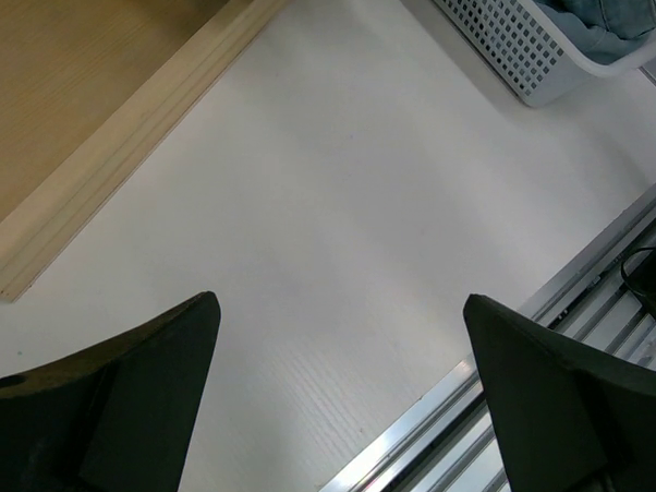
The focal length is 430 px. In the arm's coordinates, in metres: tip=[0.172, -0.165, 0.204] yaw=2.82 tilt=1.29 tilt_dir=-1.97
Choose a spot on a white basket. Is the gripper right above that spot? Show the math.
White basket: at (499, 20)
Going straight down, the gripper lands at: (279, 373)
Gap right in the picture ≈ 0.203 m
Gap up in the picture ≈ 0.372 m
Picture right, in the arm's axes = (cos(yaw), sin(yaw)) = (cos(2.82), sin(2.82)) = (-0.949, 0.316)
Picture up, in the arm's axes = (-sin(yaw), cos(yaw)) = (-0.316, -0.949)
Move = gap right × picture right + gap up × picture up = 0.203 × (-0.949, 0.316) + 0.372 × (-0.316, -0.949) = (-0.310, -0.289) m
Target = tip + move = (0.172, -0.165) + (-0.310, -0.289) = (-0.138, -0.454) m
Length of the move = √((-0.310)² + (-0.289)²) = 0.424 m
Lined up (within 0.02 m)? 0.424 ≥ 0.02, so no
